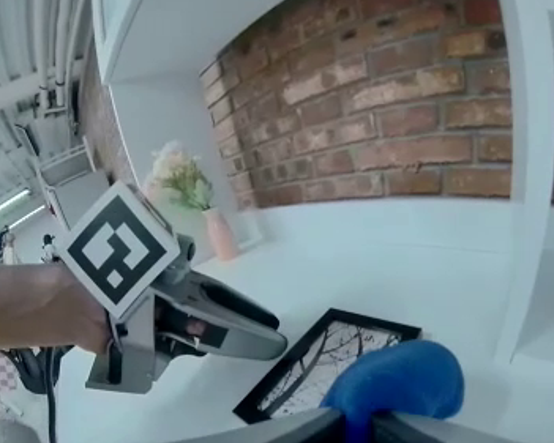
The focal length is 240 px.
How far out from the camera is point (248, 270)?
505 mm

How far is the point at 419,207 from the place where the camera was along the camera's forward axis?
0.349 metres

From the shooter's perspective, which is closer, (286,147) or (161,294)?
(161,294)

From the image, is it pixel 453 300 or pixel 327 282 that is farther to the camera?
pixel 327 282

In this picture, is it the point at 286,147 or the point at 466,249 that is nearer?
the point at 466,249

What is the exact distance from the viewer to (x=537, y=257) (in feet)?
0.281

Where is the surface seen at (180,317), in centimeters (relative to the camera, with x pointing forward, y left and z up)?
(18.3, 7.9, -7.1)

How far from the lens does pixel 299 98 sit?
0.568 m

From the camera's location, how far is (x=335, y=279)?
1.131 ft

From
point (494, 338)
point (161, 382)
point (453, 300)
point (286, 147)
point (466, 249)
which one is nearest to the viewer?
point (494, 338)

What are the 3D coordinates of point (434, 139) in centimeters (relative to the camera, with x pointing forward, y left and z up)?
(37.0, -26.5, 16.4)

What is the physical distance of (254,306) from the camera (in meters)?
0.260

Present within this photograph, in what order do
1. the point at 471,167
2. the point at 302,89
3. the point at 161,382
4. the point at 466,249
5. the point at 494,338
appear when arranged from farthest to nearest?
the point at 302,89
the point at 471,167
the point at 466,249
the point at 161,382
the point at 494,338

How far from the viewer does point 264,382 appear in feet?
0.619

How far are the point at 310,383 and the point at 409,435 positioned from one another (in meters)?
0.136

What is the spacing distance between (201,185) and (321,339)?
18.03 inches

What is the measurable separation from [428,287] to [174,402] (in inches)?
12.88

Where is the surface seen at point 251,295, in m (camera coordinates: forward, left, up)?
(0.390, 0.045, -0.119)

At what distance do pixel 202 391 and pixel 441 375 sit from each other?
0.233 meters

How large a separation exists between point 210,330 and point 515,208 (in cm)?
37.9

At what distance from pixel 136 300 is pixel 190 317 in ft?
0.139

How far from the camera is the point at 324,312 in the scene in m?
0.255

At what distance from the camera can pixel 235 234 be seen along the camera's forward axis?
2.495ft
